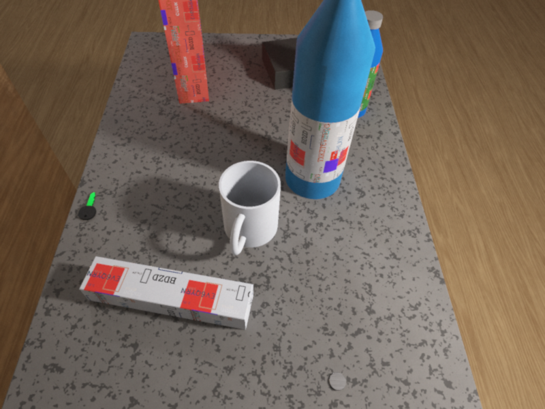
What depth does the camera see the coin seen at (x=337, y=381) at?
approx. 0.452 m

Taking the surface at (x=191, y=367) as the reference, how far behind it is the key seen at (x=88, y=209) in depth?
approx. 0.121 m

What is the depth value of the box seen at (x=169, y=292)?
approx. 0.474 m

